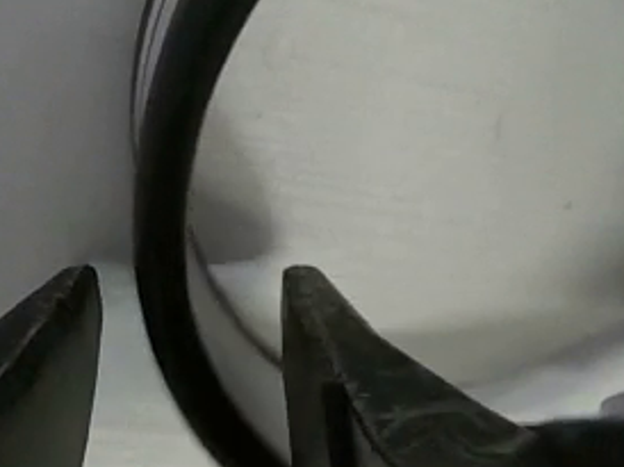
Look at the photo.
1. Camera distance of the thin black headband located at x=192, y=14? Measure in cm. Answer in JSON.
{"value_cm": 11.2}
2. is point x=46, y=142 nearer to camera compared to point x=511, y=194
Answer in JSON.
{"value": true}
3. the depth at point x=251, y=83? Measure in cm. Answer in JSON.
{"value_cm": 14.1}
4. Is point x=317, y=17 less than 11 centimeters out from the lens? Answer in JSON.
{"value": false}
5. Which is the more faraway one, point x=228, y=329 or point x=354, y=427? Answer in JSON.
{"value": "point x=228, y=329"}
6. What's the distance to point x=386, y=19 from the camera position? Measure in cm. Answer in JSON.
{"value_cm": 14.4}
